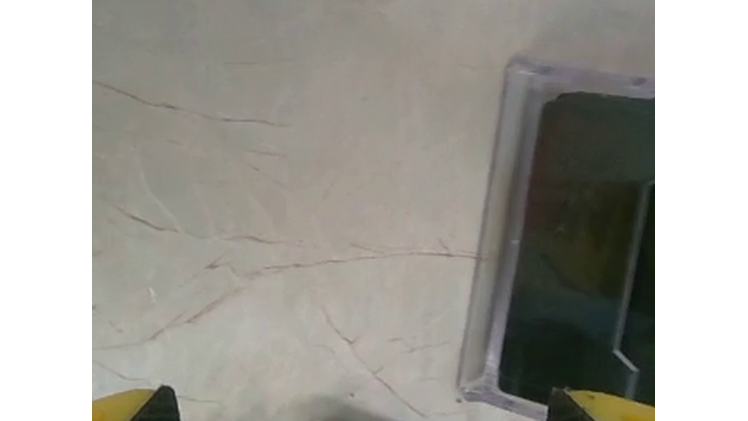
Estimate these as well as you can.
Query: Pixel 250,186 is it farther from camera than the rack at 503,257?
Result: No.
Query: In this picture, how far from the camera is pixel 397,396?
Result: 19 centimeters.
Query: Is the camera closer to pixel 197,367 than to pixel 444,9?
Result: Yes.
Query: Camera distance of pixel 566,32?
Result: 21 centimeters.
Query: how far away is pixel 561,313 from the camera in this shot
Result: 20 centimeters.
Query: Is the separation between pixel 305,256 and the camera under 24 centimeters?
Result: Yes.
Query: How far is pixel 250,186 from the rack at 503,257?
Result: 9 centimeters.
